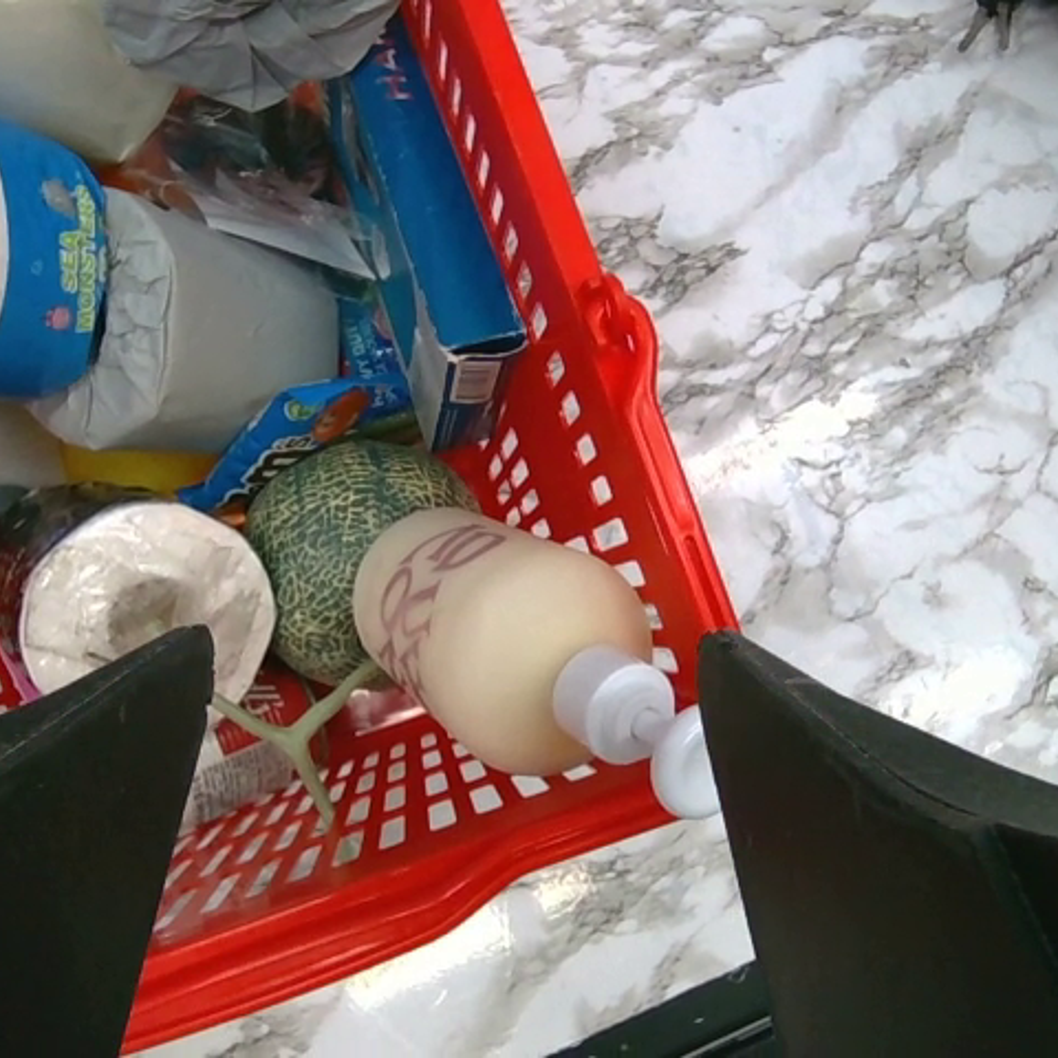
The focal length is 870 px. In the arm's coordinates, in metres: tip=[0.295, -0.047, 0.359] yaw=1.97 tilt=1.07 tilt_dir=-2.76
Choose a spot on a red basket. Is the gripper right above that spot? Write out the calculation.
Red basket: at (278, 909)
Going straight down, the gripper lands at: (457, 676)
Gap right in the picture ≈ -0.051 m
Gap up in the picture ≈ -0.067 m
Picture right, in the arm's axes = (cos(yaw), sin(yaw)) = (cos(1.97), sin(1.97)) = (-0.389, 0.921)
Picture up, in the arm's axes = (-sin(yaw), cos(yaw)) = (-0.921, -0.389)
Move = gap right * picture right + gap up * picture up = -0.051 * (-0.389, 0.921) + (-0.067) * (-0.921, -0.389) = (0.082, -0.021) m
Target = tip + move = (0.295, -0.047) + (0.082, -0.021) = (0.377, -0.068) m
Distance to move = sqrt(0.082^2 + (-0.021)^2) = 0.085 m
Lined up (within 0.02 m)? 0.085 >= 0.02, so no
